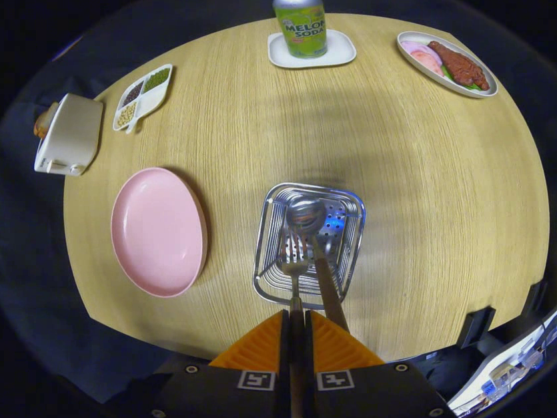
Input: distance camera the spot at (390, 220)
Report lengths in m. Number only.
Output: 0.239
Input: Give a pixel on a pink plate, and its distance along the optical axis in m. It may not be in the frame, in which case answer unknown.
Output: (159, 230), 0.303 meters
